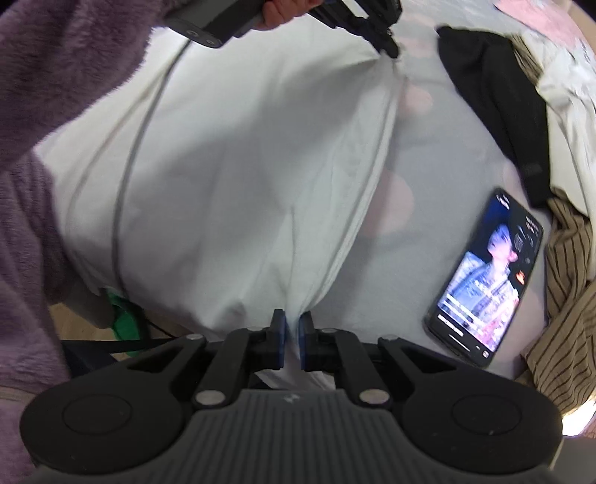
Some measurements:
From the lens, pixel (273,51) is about 35 cm away.
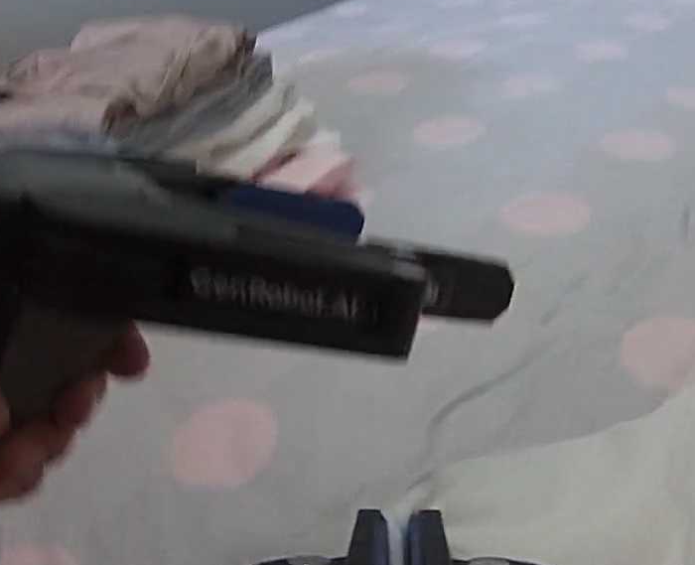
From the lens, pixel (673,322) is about 45 cm away.
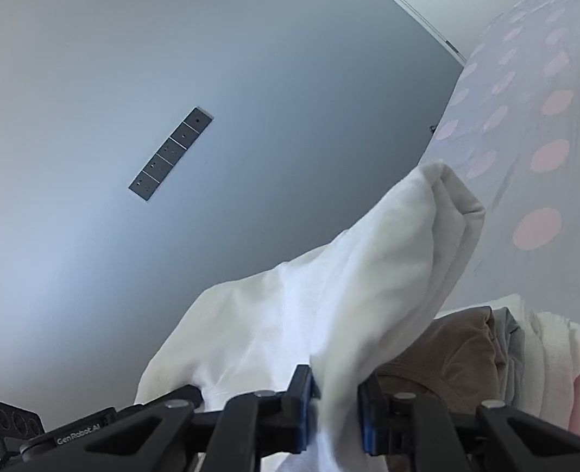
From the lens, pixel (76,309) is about 137 cm away.
